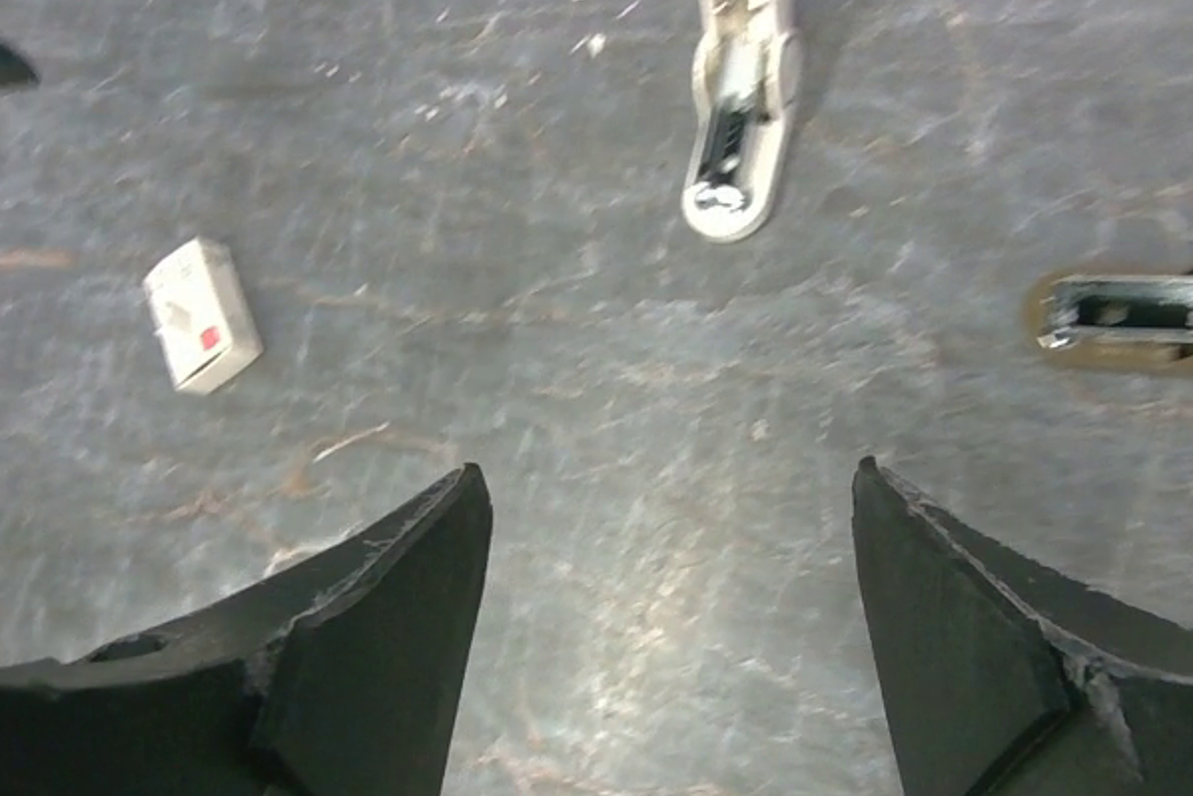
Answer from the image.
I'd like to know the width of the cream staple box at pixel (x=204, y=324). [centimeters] 3.6
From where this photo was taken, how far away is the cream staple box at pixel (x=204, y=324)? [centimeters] 33.6
